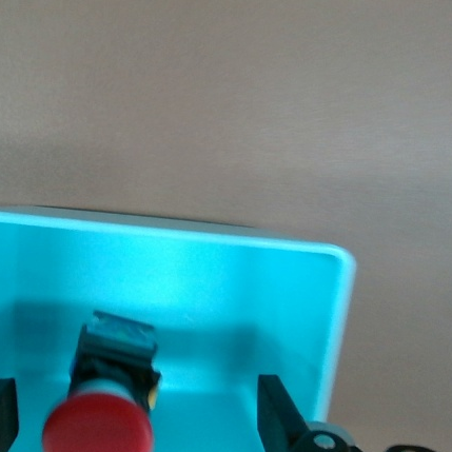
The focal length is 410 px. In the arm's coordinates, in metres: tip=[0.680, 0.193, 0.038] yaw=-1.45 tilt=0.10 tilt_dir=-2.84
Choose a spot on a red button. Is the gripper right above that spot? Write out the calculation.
Red button: pixel (97, 436)
Going straight down, the gripper lands at: (139, 386)
Gap right in the picture ≈ -0.014 m
Gap up in the picture ≈ -0.003 m
Picture right, in the arm's axes = (cos(yaw), sin(yaw)) = (cos(-1.45), sin(-1.45)) = (0.121, -0.993)
Picture up, in the arm's axes = (-sin(yaw), cos(yaw)) = (0.993, 0.121)
Move = gap right · picture right + gap up · picture up = -0.014 · (0.121, -0.993) + (-0.003) · (0.993, 0.121) = (-0.005, 0.014) m
New position = tip + move = (0.680, 0.193) + (-0.005, 0.014) = (0.675, 0.207) m
Length of the move = √((-0.005)² + 0.014²) = 0.015 m
Lined up (within 0.02 m)? 0.015 < 0.02, so yes
